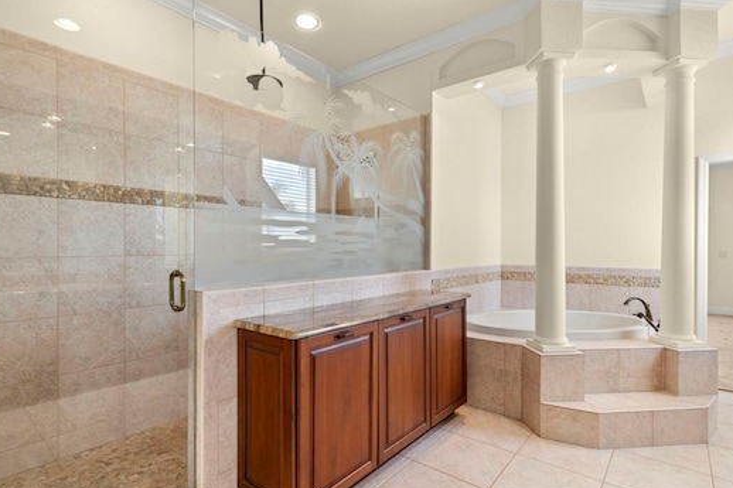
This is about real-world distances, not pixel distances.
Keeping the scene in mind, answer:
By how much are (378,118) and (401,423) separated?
6.89 feet

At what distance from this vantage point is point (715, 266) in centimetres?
578

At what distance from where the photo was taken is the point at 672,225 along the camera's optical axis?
269 cm

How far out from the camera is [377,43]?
10.2 feet

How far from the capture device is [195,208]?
1.78 meters

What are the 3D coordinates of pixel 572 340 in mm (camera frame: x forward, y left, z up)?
(2844, -1551, -726)

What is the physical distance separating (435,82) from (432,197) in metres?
0.93

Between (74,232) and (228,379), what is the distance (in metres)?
1.26

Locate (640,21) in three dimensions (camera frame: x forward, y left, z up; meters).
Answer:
(2.63, -1.87, 1.51)

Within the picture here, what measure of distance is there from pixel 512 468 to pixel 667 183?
225 centimetres

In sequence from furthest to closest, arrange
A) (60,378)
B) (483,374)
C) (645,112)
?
(645,112) → (483,374) → (60,378)

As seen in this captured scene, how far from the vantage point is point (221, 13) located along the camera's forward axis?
2347 millimetres

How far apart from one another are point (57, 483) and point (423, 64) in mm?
3605

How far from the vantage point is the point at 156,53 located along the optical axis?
2405mm

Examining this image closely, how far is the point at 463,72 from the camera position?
2.99 metres

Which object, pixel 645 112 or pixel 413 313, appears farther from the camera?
pixel 645 112

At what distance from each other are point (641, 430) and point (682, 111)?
2175 mm

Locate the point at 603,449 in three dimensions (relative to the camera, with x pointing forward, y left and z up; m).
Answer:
(2.27, -1.44, -1.25)

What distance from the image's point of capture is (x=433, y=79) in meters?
3.17

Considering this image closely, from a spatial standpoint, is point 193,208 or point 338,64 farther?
point 338,64

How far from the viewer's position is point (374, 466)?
193 centimetres

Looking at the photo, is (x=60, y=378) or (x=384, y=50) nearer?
(x=60, y=378)

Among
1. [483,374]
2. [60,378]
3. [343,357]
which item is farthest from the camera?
[483,374]
